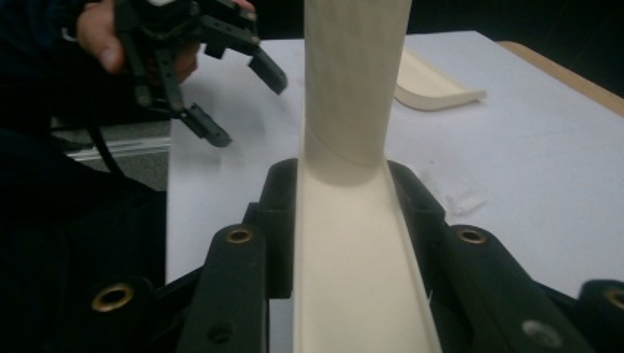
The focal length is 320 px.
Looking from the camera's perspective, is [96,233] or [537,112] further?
[537,112]

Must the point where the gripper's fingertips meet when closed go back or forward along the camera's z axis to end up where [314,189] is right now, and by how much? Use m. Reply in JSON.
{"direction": "back", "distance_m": 0.021}

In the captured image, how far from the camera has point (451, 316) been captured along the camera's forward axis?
6.7 centimetres

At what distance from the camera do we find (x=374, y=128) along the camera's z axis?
0.284 ft

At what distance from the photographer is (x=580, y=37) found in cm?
113.1

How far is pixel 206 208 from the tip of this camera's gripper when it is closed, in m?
0.150

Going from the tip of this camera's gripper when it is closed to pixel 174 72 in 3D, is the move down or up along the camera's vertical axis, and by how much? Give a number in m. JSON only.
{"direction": "up", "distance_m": 0.085}

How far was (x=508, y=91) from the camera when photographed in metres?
0.393

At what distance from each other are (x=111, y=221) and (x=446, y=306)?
0.987 feet

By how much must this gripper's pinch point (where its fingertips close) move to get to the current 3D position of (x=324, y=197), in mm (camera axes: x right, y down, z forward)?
(-5, -3, -23)

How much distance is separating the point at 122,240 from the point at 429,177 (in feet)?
0.874

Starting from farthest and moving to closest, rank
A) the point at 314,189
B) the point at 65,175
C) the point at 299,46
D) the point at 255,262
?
the point at 299,46, the point at 65,175, the point at 314,189, the point at 255,262

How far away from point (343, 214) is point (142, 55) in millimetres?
223

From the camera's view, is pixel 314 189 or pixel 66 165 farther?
pixel 66 165

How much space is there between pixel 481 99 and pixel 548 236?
0.187 meters

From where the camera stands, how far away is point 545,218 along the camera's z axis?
9.76 inches

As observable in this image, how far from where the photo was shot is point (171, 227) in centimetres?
22.1

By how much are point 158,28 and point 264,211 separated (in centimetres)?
21.4

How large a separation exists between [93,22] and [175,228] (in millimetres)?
180

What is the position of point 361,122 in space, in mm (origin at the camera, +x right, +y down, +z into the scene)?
(13, -14, 84)

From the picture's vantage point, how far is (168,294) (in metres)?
0.065

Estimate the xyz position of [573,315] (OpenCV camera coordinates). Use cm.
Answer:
(5.0, 2.7, 6.1)

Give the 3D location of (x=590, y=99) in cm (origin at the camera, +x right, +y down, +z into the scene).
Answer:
(34.9, -9.7, 39.4)

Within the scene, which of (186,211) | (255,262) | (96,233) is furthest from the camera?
(96,233)

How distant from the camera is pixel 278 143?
11.55 inches

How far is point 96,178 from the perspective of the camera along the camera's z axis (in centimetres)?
34.0

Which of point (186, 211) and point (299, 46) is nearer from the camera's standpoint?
point (186, 211)
